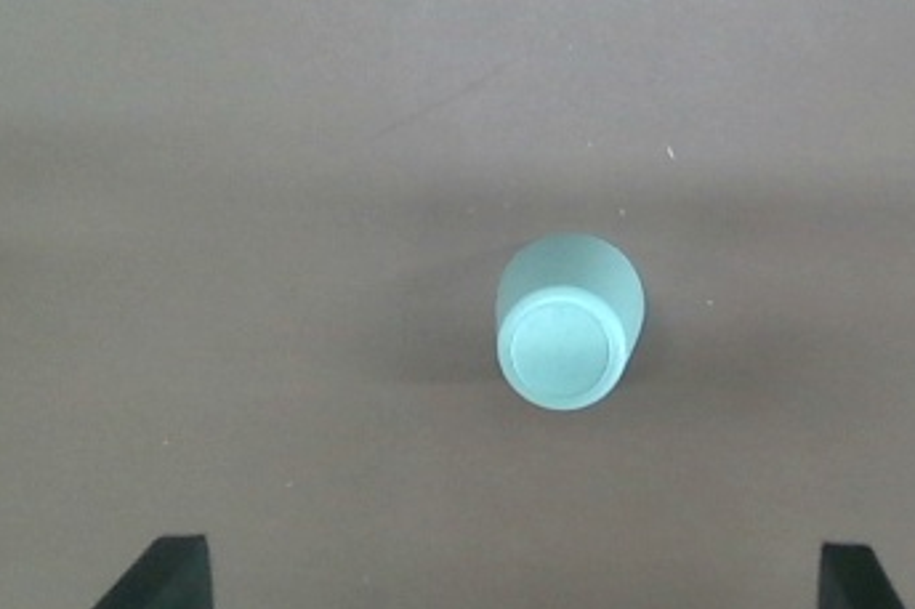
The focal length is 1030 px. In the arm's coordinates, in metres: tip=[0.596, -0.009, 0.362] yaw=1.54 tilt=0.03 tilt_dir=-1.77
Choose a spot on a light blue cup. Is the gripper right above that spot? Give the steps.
Light blue cup: at (573, 307)
Where the gripper would land: (589, 231)
Gap right in the picture ~ -0.004 m
Gap up in the picture ~ -0.020 m
Picture right, in the arm's axes = (cos(yaw), sin(yaw)) = (cos(1.54), sin(1.54)) = (0.031, 1.000)
Picture up, in the arm's axes = (-sin(yaw), cos(yaw)) = (-1.000, 0.031)
Move = gap right * picture right + gap up * picture up = -0.004 * (0.031, 1.000) + (-0.020) * (-1.000, 0.031) = (0.020, -0.005) m
Target = tip + move = (0.596, -0.009) + (0.020, -0.005) = (0.616, -0.014) m
Length of the move = sqrt(0.020**2 + (-0.005)**2) = 0.021 m
Lined up (within 0.02 m)? 0.021 >= 0.02, so no
